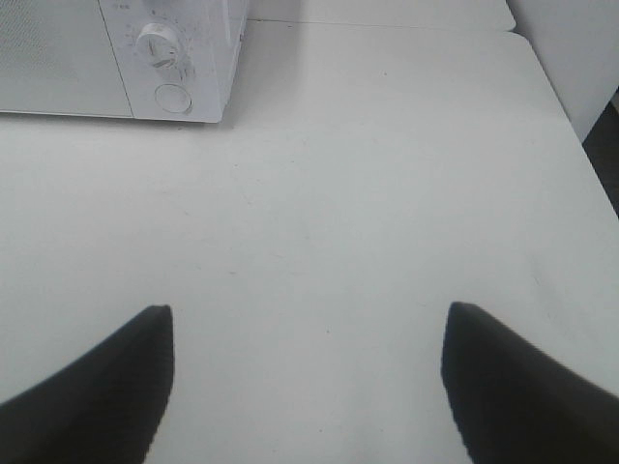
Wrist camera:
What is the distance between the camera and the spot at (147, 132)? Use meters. 0.527 m
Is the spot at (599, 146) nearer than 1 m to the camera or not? yes
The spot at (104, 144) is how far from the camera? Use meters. 0.512 m
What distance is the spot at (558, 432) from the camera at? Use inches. 2.9 in
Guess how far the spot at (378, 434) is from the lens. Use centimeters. 33.5 cm
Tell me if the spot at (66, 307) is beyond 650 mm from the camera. no
